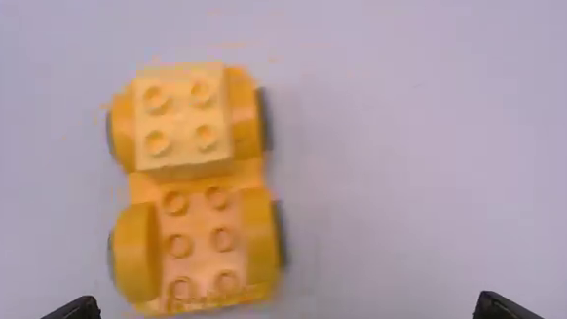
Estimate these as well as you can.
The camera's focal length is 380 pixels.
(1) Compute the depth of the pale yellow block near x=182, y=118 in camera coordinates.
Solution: About 13.5 centimetres.
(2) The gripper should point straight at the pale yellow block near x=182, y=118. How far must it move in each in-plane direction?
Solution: 3.7 centimetres left / 3.2 centimetres up.
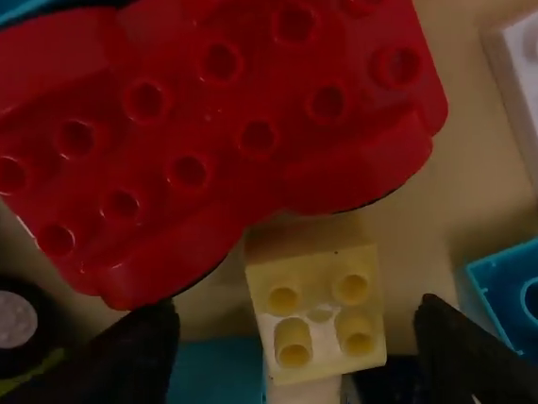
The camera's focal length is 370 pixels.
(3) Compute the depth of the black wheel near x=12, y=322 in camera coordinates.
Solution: About 9.5 centimetres.
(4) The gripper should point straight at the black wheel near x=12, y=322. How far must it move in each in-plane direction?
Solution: 7.3 centimetres left / 0.2 centimetres down.
